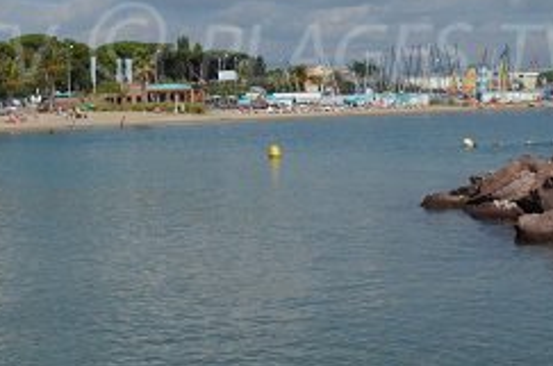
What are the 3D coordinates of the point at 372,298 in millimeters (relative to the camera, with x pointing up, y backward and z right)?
(-2583, -26495, 2120)

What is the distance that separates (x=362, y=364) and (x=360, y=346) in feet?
4.54

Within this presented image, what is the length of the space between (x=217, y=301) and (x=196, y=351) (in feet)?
16.0

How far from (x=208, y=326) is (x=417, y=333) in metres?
4.16

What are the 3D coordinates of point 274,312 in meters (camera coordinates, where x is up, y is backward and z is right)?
(-2.75, -25.06, -0.07)

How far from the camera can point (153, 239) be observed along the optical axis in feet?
123

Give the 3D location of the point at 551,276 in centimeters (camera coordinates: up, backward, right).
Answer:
(-228, -2959, 680)

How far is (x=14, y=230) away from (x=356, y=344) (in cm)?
2135

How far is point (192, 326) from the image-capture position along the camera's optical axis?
23.7 m

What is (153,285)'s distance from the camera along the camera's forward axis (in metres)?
28.6

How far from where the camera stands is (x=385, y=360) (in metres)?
20.7

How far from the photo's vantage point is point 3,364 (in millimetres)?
20528

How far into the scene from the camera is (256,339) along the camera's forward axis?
22.5m

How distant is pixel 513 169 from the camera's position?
47075 millimetres

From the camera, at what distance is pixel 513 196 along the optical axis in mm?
43744

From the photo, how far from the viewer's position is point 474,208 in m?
44.3
